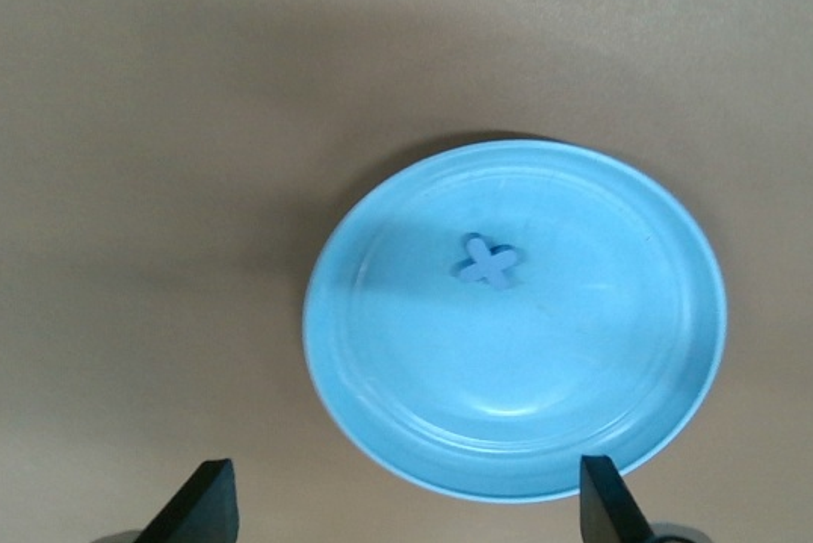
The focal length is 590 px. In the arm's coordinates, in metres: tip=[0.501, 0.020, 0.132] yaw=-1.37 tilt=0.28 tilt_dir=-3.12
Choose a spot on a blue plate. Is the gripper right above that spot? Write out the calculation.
Blue plate: pixel (514, 304)
Spot straight below the gripper: (434, 273)
Gap right in the image ≈ 0.039 m
Gap up in the image ≈ -0.017 m
Image right, in the arm's axes = (cos(yaw), sin(yaw)) = (cos(-1.37), sin(-1.37)) = (0.199, -0.980)
Image up, in the arm's axes = (-sin(yaw), cos(yaw)) = (0.980, 0.199)
Move = gap right * image right + gap up * image up = 0.039 * (0.199, -0.980) + (-0.017) * (0.980, 0.199) = (-0.009, -0.042) m
Goal = tip + move = (0.501, 0.020) + (-0.009, -0.042) = (0.492, -0.022) m
Distance to move = sqrt((-0.009)^2 + (-0.042)^2) = 0.043 m
Lined up (within 0.02 m)? 0.043 >= 0.02, so no
